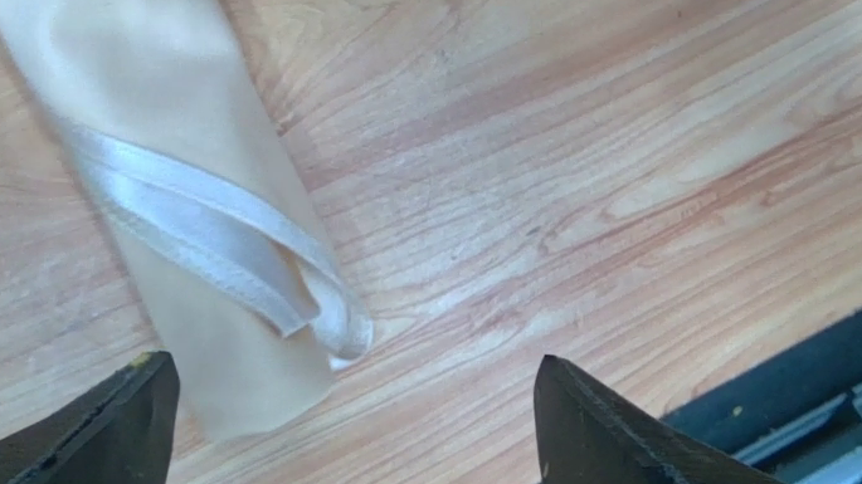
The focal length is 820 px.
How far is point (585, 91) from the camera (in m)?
0.269
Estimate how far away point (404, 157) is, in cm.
26.1
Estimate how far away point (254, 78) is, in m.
0.250
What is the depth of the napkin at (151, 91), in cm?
22.8
